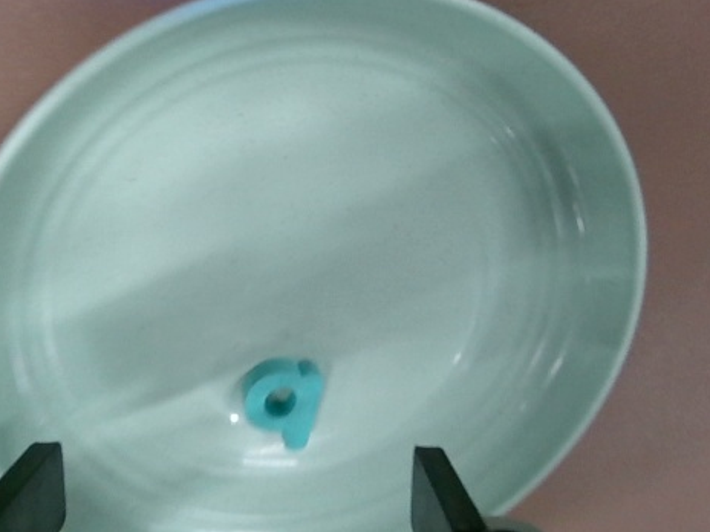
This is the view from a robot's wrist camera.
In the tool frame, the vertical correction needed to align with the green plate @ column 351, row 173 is 7.9 cm up.
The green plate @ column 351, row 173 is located 8.6 cm from the end effector's fingertips.
